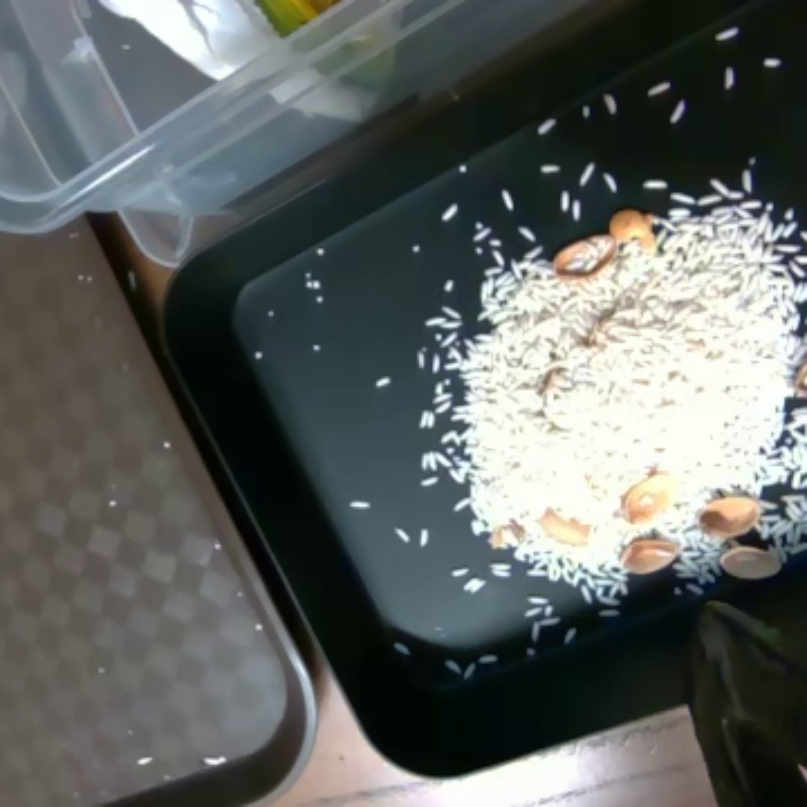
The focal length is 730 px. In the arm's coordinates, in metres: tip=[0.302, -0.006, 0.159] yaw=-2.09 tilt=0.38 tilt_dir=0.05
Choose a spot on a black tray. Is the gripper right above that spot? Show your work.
Black tray: pixel (337, 314)
Spot straight below the gripper: (422, 448)
Gap right in the picture ≈ -0.030 m
Gap up in the picture ≈ 0.047 m
Picture right, in the arm's axes = (cos(yaw), sin(yaw)) = (cos(-2.09), sin(-2.09)) = (-0.496, -0.868)
Picture up, in the arm's axes = (-sin(yaw), cos(yaw)) = (0.868, -0.496)
Move = gap right × picture right + gap up × picture up = -0.030 × (-0.496, -0.868) + 0.047 × (0.868, -0.496) = (0.056, 0.003) m
Target = tip + move = (0.302, -0.006) + (0.056, 0.003) = (0.358, -0.003) m
Distance to move = √(0.056² + 0.003²) = 0.056 m
Lined up (within 0.02 m)? 0.056 ≥ 0.02, so no
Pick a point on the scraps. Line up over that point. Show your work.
Scraps: pixel (639, 384)
Spot straight below the gripper: (422, 448)
Gap right in the picture ≈ 0.071 m
Gap up in the picture ≈ 0.025 m
Picture right, in the arm's axes = (cos(yaw), sin(yaw)) = (cos(-2.09), sin(-2.09)) = (-0.496, -0.868)
Picture up, in the arm's axes = (-sin(yaw), cos(yaw)) = (0.868, -0.496)
Move = gap right × picture right + gap up × picture up = 0.071 × (-0.496, -0.868) + 0.025 × (0.868, -0.496) = (-0.014, -0.074) m
Target = tip + move = (0.302, -0.006) + (-0.014, -0.074) = (0.288, -0.080) m
Distance to move = √((-0.014)² + (-0.074)²) = 0.075 m
Lined up to begin with (within 0.02 m)? 0.075 ≥ 0.02, so no
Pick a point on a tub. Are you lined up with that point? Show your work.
Tub: pixel (12, 113)
Spot straight below the gripper: (422, 448)
Gap right in the picture ≈ -0.117 m
Gap up in the picture ≈ 0.107 m
Picture right, in the arm's axes = (cos(yaw), sin(yaw)) = (cos(-2.09), sin(-2.09)) = (-0.496, -0.868)
Picture up, in the arm's axes = (-sin(yaw), cos(yaw)) = (0.868, -0.496)
Move = gap right × picture right + gap up × picture up = -0.117 × (-0.496, -0.868) + 0.107 × (0.868, -0.496) = (0.151, 0.048) m
Target = tip + move = (0.302, -0.006) + (0.151, 0.048) = (0.453, 0.042) m
Distance to move = √(0.151² + 0.048²) = 0.158 m
Lined up (within 0.02 m)? 0.158 ≥ 0.02, so no
